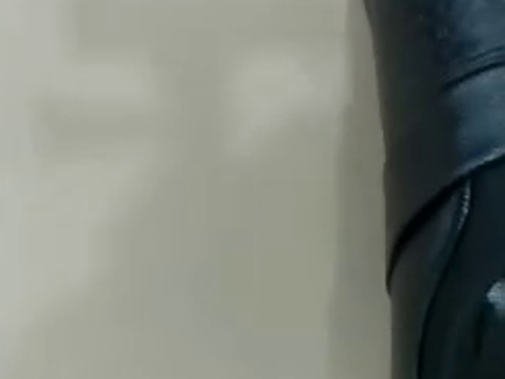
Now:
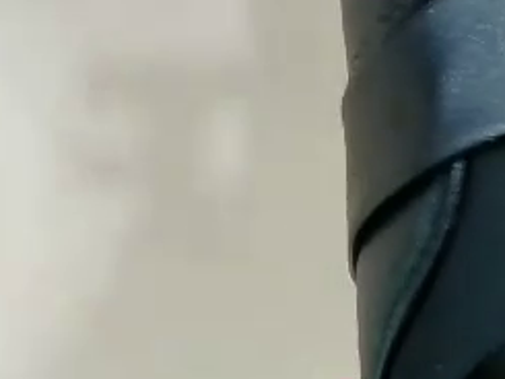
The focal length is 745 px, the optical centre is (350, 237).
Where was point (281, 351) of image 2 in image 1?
[150, 283]
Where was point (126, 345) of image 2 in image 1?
out of view
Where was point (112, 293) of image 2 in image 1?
out of view
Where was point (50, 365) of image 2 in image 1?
out of view
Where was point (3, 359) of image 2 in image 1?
out of view
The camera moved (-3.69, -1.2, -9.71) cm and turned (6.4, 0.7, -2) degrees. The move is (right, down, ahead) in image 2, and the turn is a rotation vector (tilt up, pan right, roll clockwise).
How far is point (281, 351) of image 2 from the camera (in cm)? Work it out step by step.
Same point in image 1: (150, 283)
Lens distortion: too large to triangulate
Depth: about 32.4 cm
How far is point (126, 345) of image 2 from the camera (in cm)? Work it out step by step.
Same point in image 1: out of view, so can't triangulate
Depth: about 31.5 cm
